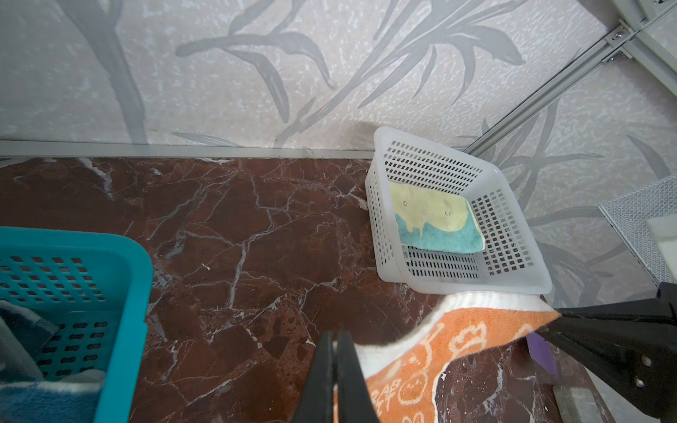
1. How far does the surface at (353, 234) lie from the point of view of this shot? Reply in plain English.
Somewhere near 41.8 cm.
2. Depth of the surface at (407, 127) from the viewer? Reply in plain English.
Roughly 54.8 cm.
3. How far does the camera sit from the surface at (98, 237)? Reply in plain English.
Roughly 18.2 cm.
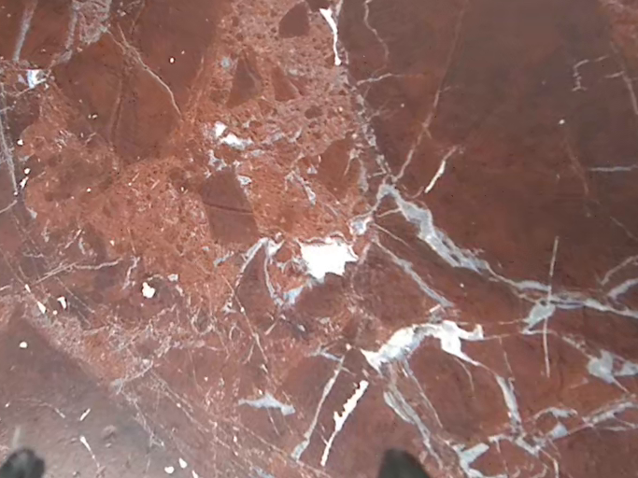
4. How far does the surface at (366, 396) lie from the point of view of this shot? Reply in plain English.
Somewhere near 25.2 cm.
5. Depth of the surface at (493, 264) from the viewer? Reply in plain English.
Roughly 25.1 cm.
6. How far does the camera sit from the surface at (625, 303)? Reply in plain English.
Roughly 24.3 cm.
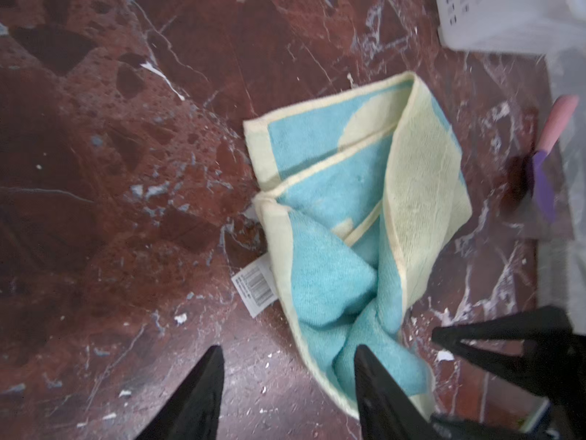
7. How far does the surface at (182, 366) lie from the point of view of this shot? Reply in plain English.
Somewhere near 14.4 cm.
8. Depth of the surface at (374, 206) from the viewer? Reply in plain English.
Roughly 21.0 cm.
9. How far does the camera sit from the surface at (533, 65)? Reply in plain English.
Roughly 39.3 cm.
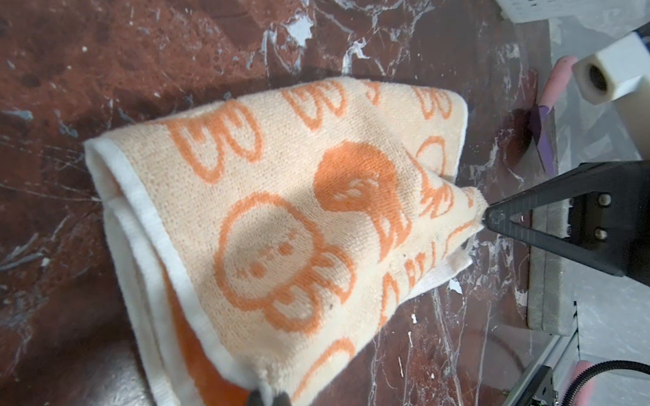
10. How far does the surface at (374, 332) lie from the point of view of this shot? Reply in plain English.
Somewhere near 16.2 cm.
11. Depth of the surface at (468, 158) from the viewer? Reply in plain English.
Roughly 34.7 cm.
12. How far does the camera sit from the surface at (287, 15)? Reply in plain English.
Roughly 18.1 cm.
